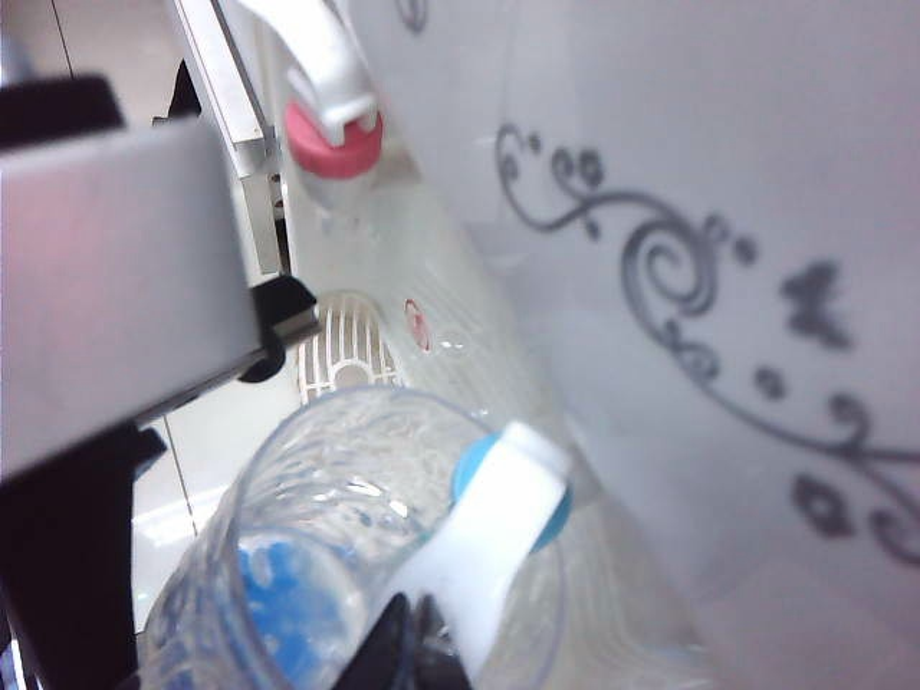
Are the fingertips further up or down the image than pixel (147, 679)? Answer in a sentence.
The fingertips are further up in the image.
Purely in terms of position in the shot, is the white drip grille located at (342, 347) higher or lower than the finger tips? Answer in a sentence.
The white drip grille located at (342, 347) is higher in the shot.
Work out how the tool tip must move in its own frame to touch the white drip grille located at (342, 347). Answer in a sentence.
It's 6.5 cm left, 10.9 cm down and 24.3 cm forward.
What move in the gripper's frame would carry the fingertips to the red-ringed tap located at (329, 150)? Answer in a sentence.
The fingertips will meet the red-ringed tap located at (329, 150) after a gripper-frame move of 2.8 cm left, 3.7 cm up and 10.4 cm forward.
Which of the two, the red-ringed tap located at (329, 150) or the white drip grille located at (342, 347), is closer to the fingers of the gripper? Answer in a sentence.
That would be the red-ringed tap.
